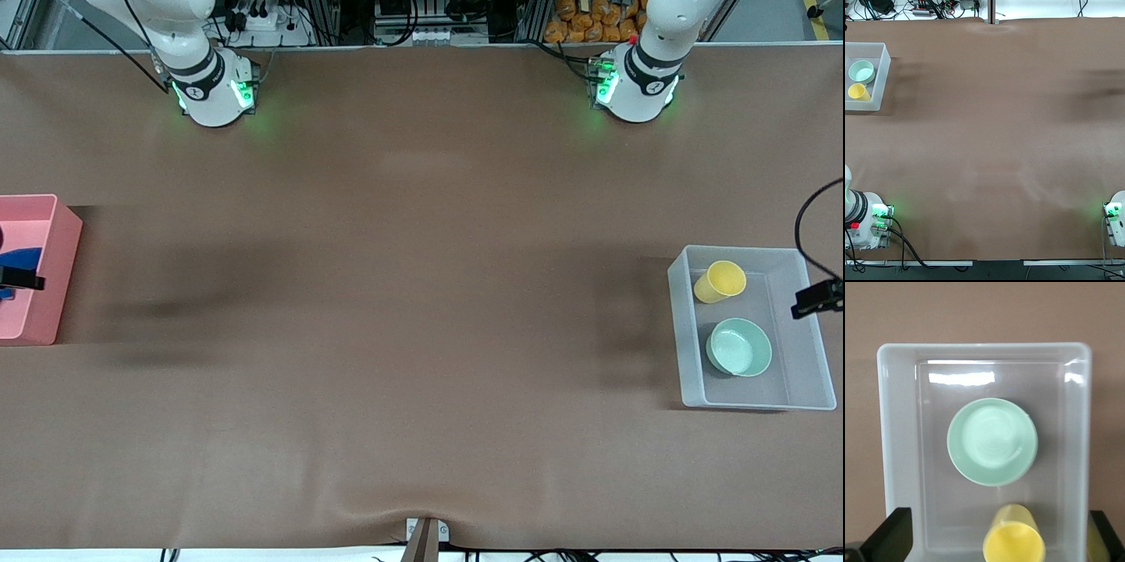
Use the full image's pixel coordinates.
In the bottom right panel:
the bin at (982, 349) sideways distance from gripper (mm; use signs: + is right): -34
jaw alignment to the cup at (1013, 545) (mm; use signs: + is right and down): (1, 147)
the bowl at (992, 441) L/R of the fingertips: left
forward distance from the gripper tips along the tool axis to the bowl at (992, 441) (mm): 289
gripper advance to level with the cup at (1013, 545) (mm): 248
